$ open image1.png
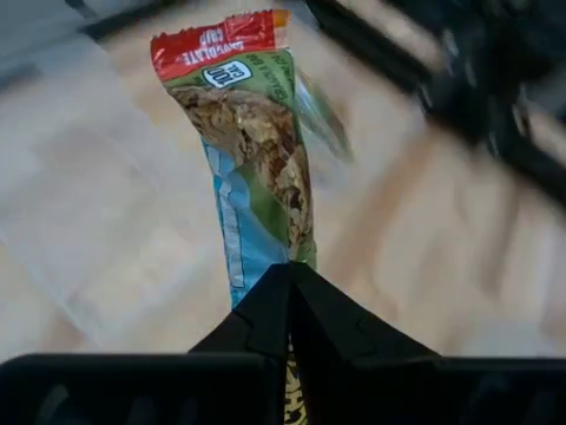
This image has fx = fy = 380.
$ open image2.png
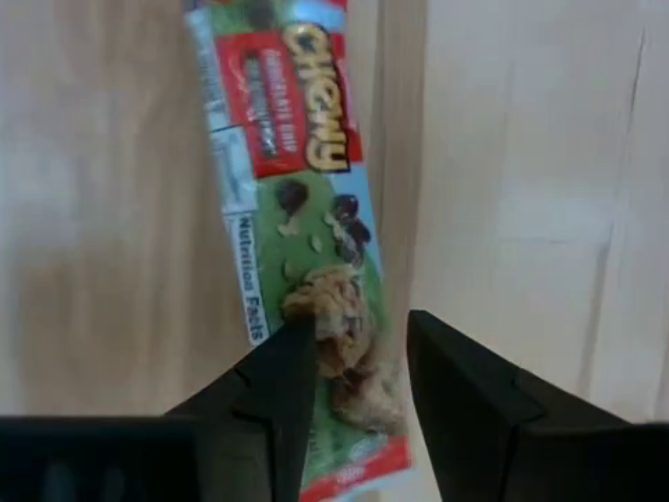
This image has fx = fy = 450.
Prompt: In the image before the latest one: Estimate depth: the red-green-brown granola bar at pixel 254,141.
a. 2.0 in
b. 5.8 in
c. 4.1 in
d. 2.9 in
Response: c. 4.1 in

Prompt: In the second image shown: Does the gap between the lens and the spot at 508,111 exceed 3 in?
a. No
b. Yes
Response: b. Yes

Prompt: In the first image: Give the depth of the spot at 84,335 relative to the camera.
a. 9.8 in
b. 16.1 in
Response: a. 9.8 in

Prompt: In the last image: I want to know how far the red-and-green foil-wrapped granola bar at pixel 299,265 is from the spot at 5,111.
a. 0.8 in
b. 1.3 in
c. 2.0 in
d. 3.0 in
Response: d. 3.0 in

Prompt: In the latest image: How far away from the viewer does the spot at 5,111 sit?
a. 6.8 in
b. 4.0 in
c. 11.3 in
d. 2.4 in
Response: b. 4.0 in

